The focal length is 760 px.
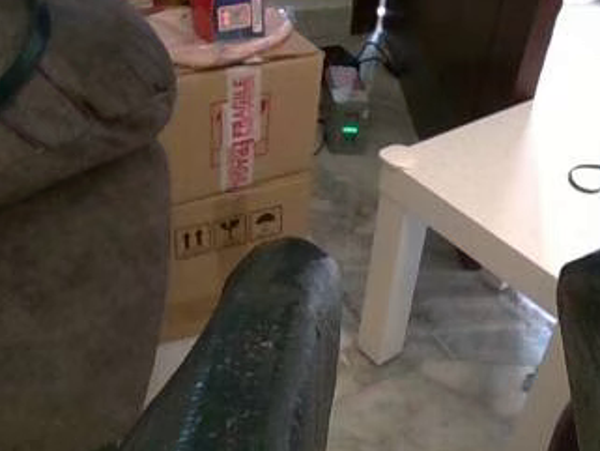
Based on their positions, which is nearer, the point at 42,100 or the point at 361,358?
the point at 42,100

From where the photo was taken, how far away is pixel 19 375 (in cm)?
74.0

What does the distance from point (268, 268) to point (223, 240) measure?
3.100 ft

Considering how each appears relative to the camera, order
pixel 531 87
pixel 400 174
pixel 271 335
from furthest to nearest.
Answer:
pixel 531 87
pixel 400 174
pixel 271 335

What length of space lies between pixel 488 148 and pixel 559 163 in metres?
0.09

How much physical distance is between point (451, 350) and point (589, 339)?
105.8cm

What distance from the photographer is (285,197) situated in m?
1.04

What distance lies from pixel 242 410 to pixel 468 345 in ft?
3.61

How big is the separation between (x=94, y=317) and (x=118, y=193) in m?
0.14

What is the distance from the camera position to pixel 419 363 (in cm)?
108.8

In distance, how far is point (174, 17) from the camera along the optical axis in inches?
37.51

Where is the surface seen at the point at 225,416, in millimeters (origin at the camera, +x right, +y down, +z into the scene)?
(-6, 16, 63)

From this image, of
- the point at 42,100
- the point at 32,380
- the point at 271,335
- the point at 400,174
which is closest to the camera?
the point at 271,335

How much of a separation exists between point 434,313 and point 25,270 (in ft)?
2.19

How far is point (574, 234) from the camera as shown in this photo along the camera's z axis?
79.8 cm

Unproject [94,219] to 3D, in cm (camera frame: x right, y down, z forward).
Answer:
(-17.4, -0.5, 67.8)

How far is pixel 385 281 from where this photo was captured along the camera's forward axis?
3.268ft

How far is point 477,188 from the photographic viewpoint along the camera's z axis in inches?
33.91

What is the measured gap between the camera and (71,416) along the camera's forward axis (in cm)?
80.3

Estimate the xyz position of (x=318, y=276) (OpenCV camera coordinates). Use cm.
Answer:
(0.2, 0.6, 9.0)

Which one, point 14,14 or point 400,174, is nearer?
point 14,14

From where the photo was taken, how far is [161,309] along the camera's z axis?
0.79 metres
